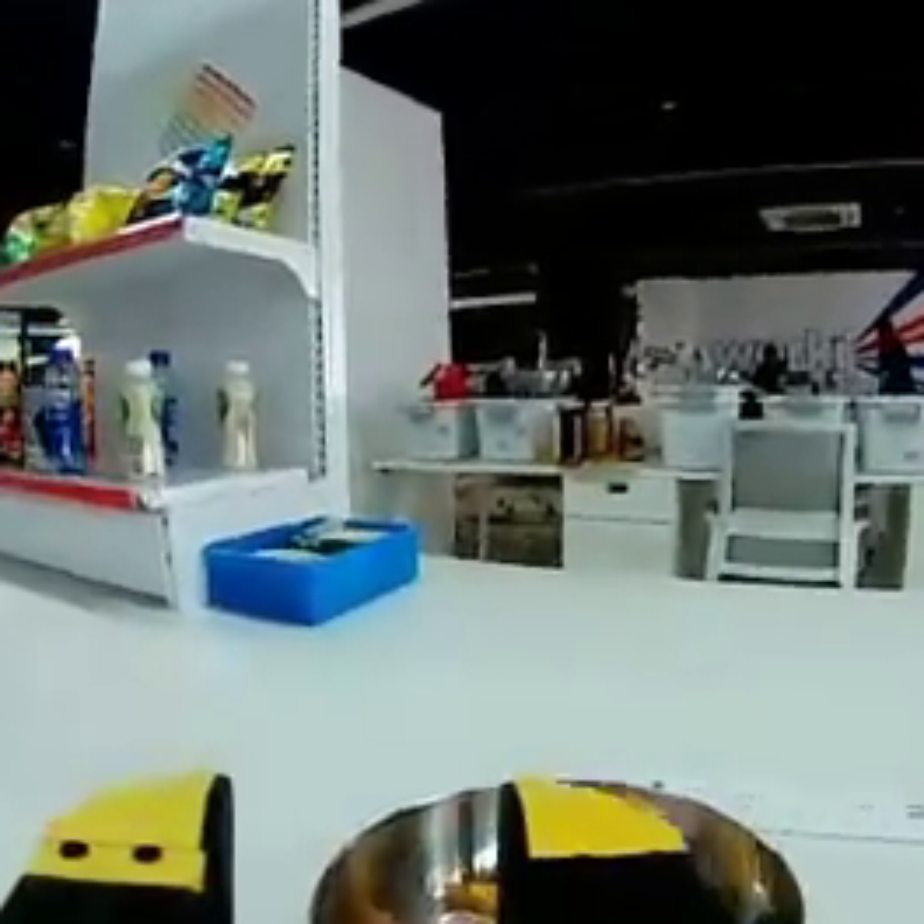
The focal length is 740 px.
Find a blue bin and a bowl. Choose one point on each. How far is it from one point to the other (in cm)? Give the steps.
Blue bin: pixel (306, 568), depth ~ 89.5 cm
Bowl: pixel (397, 883), depth ~ 29.6 cm
Gap in the image plane ~ 10.6 cm
Depth gap = 89.5 - 29.6 = 59.9 cm
Total distance = sqrt(gap in the image plane**2 + depth gap**2) = sqrt(10.6**2 + 59.9**2) = 60.8 cm
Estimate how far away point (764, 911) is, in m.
0.223
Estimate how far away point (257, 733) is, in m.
0.596
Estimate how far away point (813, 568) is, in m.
1.978
